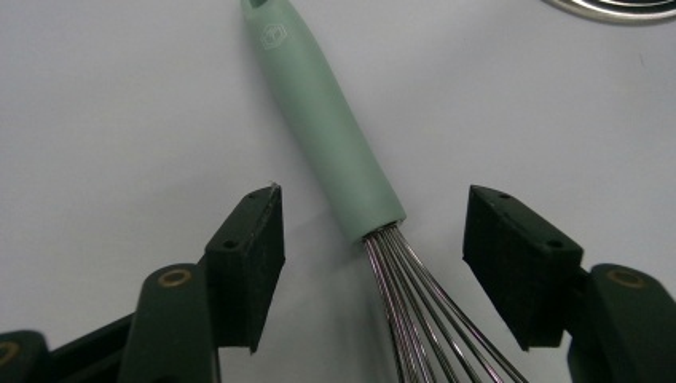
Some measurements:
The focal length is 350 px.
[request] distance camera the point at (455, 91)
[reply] 0.156 m
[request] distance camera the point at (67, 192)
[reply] 0.134 m
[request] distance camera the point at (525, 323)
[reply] 0.075 m
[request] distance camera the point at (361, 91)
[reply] 0.153 m
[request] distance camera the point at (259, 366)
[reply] 0.124 m
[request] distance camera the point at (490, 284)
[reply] 0.089 m
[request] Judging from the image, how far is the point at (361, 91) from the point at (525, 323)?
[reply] 0.112 m
